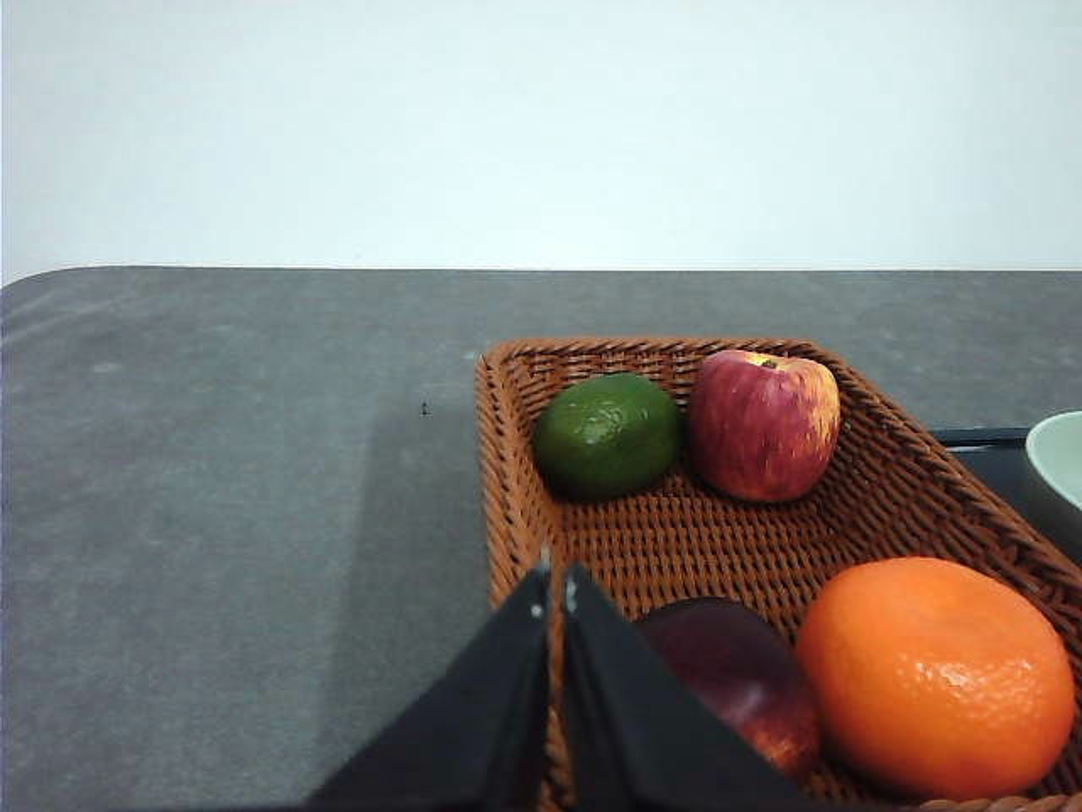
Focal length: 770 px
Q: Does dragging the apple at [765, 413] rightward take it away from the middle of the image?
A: yes
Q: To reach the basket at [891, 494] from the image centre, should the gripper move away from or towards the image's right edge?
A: towards
